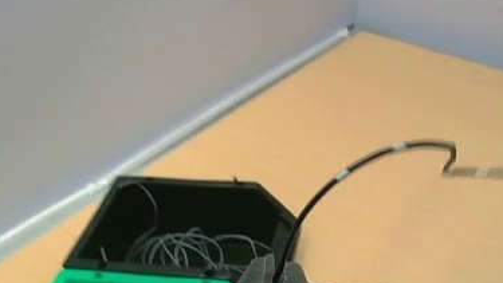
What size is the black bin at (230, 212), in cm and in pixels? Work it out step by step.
Actual size ~ 17.6 cm
Edge pixels: (92, 220), (287, 235)
Apparent size = sqrt((287 - 92)**2 + (235 - 220)**2) = 196 px
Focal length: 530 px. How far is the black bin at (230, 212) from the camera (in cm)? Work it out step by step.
Depth = focal length * actual size / apparent size = 530 * 17.6 / 196 = 47.6 cm
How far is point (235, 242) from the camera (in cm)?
51.7
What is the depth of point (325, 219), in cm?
56.1
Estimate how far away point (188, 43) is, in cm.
66.7
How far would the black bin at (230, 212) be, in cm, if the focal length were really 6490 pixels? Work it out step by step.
Depth = focal length * actual size / apparent size = 6490 * 17.6 / 196 = 582.8 cm
